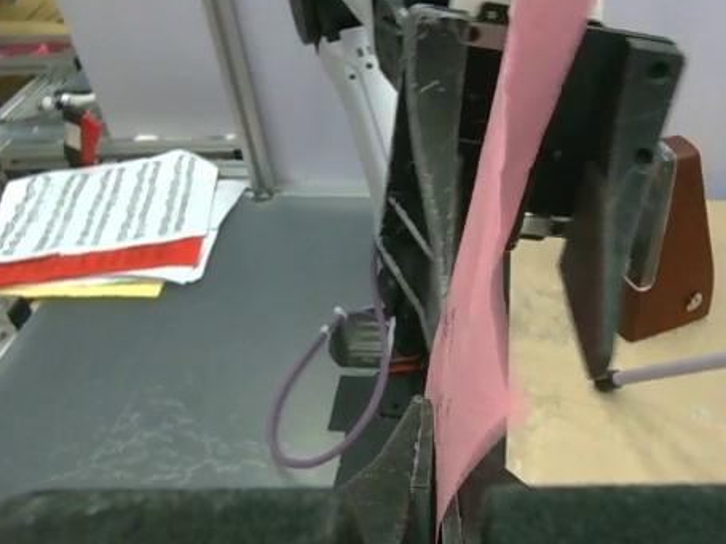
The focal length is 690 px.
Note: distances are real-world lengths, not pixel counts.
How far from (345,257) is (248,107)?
22.9cm

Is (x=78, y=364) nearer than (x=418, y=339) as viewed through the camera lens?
No

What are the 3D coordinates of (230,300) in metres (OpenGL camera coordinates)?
(-0.147, -0.032, -0.807)

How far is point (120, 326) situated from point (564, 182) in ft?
2.090

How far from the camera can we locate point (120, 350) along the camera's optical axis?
2.535ft

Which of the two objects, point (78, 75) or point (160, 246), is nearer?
point (160, 246)

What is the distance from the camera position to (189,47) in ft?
3.174

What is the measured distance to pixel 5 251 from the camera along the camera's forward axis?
2.961 feet

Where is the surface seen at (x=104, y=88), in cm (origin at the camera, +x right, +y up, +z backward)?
(-38.2, 27.4, -107.1)

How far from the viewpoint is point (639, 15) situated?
733mm

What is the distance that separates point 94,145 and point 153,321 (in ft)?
1.174

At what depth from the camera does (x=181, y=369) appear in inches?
29.20

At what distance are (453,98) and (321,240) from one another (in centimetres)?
63.6

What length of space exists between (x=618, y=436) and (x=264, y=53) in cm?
59.5

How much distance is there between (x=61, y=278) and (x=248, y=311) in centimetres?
23.3

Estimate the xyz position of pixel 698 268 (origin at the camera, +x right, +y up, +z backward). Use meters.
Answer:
(0.333, 0.003, -0.654)

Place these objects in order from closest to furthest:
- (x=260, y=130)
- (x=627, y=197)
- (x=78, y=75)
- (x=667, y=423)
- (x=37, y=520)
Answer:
(x=37, y=520)
(x=627, y=197)
(x=667, y=423)
(x=260, y=130)
(x=78, y=75)

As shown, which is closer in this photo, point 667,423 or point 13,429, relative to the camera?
point 667,423

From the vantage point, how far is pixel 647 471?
58.2 cm

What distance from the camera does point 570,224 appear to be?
0.275 metres

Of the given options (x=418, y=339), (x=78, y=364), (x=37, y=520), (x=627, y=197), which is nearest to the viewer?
(x=37, y=520)

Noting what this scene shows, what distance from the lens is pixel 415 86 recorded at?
0.242 meters

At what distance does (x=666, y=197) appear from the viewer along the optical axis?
0.601 meters
